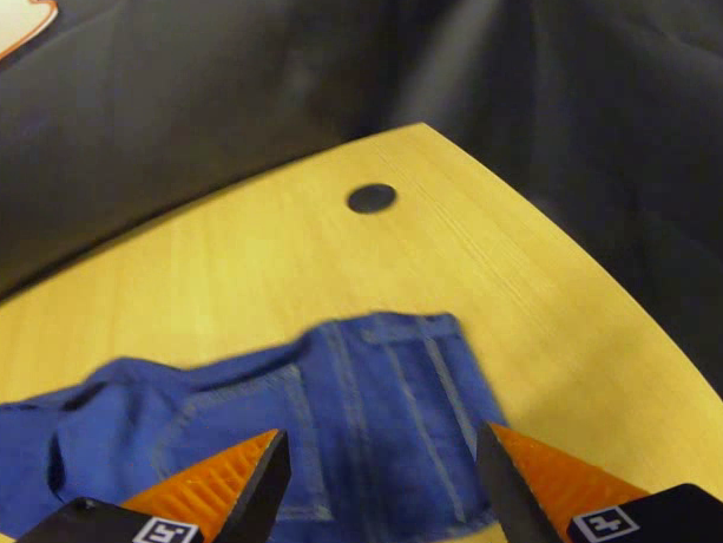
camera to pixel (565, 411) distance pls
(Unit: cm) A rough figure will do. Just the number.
21
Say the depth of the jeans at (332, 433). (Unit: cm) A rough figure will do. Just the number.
22
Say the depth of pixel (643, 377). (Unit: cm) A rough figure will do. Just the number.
21
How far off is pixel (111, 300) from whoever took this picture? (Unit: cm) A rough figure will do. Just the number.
35
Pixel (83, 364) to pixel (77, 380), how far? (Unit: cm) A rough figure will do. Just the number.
2
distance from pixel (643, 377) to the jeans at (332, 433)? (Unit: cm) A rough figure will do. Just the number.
23
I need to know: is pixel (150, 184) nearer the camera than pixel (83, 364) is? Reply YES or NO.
NO
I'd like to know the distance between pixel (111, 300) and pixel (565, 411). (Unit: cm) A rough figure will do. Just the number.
45
